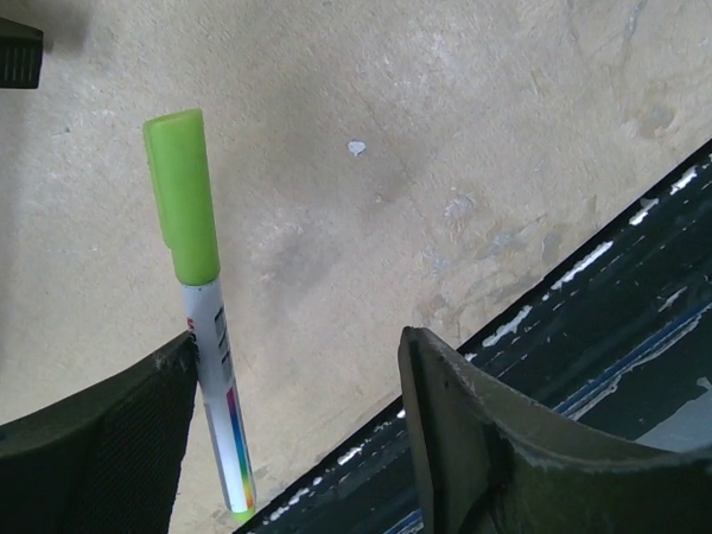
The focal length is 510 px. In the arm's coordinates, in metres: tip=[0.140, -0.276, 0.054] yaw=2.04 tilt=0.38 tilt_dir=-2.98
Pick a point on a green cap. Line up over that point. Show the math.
Green cap: pixel (173, 131)
Spot straight below the gripper: (300, 263)
Gap right in the image ≈ -0.030 m
Gap up in the image ≈ 0.063 m
Image right, in the arm's axes = (cos(yaw), sin(yaw)) = (cos(2.04), sin(2.04)) = (-0.452, 0.892)
Image up, in the arm's axes = (-sin(yaw), cos(yaw)) = (-0.892, -0.452)
Move = gap right × image right + gap up × image up = -0.030 × (-0.452, 0.892) + 0.063 × (-0.892, -0.452) = (-0.043, -0.055) m
Goal = tip + move = (0.140, -0.276) + (-0.043, -0.055) = (0.097, -0.331) m
Length of the move = √((-0.043)² + (-0.055)²) = 0.070 m
Lined up to begin with (within 0.02 m)? 0.070 ≥ 0.02, so no
